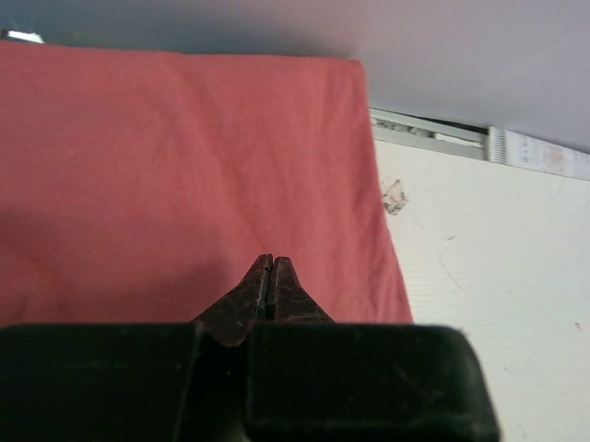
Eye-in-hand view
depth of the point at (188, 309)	17.6 cm
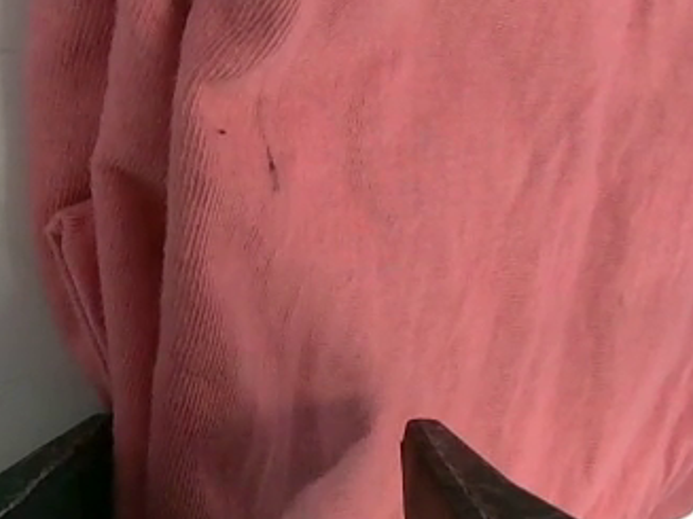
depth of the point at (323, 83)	12.5 cm
